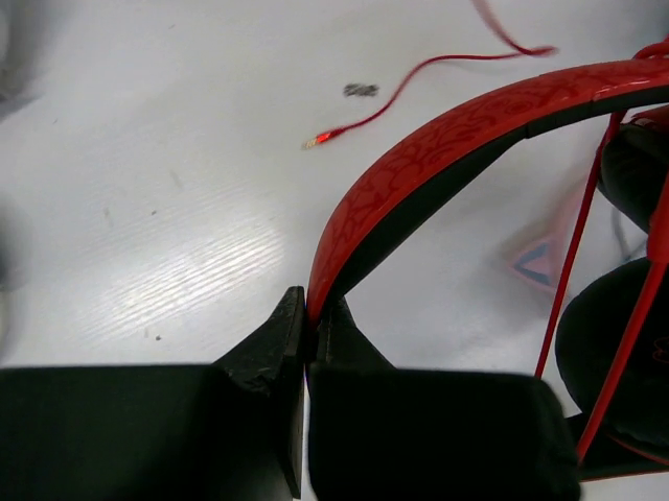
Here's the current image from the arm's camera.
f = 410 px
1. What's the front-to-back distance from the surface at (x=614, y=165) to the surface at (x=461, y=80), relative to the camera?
231 mm
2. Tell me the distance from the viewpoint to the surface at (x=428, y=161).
103 mm
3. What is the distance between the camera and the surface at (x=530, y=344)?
377 mm
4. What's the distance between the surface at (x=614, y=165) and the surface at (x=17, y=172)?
405 mm
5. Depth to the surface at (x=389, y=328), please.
365 mm
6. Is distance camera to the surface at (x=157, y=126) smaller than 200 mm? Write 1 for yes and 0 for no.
0
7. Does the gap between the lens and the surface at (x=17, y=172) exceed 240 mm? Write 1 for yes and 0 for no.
1
